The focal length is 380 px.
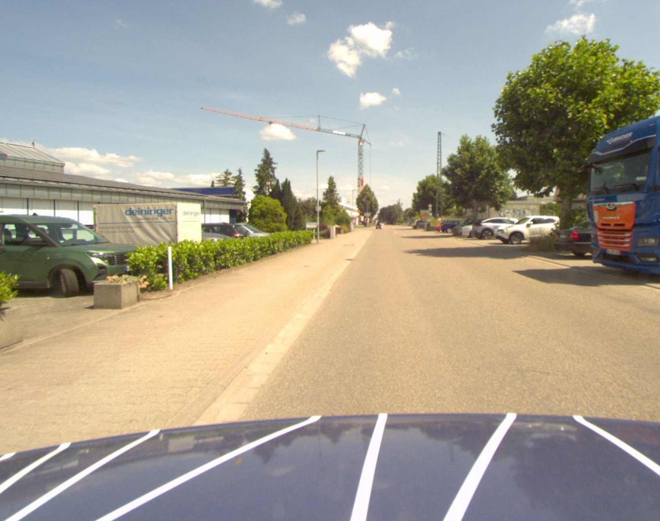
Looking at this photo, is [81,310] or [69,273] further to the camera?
[69,273]

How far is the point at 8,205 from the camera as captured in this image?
19.3 meters

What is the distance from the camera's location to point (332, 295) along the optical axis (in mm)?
8781

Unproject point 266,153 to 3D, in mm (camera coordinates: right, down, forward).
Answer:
(-5710, -10192, 36385)

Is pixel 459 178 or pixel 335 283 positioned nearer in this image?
pixel 335 283

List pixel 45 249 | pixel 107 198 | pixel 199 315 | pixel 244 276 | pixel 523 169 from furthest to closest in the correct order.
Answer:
pixel 107 198, pixel 523 169, pixel 244 276, pixel 45 249, pixel 199 315

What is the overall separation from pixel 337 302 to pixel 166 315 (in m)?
3.12

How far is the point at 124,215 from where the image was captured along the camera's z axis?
1217cm

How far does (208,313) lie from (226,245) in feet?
17.8

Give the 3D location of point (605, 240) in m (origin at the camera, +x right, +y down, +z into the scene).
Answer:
(6.86, -0.47, 8.55)

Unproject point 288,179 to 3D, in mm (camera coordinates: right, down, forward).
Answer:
(-3538, -7400, 35061)

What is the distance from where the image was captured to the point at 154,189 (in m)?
28.6

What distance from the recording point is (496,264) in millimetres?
12433

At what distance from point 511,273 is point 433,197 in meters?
52.3

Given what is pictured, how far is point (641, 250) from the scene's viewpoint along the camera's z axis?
24.1 ft

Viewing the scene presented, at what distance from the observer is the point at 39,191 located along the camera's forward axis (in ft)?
65.6

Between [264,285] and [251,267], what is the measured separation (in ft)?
13.9

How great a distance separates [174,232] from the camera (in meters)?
12.0

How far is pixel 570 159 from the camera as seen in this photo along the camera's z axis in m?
12.9

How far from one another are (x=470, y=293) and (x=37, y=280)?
9.02 meters

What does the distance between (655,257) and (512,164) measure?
27.3 feet

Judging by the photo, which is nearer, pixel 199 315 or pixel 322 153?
pixel 199 315

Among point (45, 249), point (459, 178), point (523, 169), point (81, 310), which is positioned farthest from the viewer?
point (459, 178)
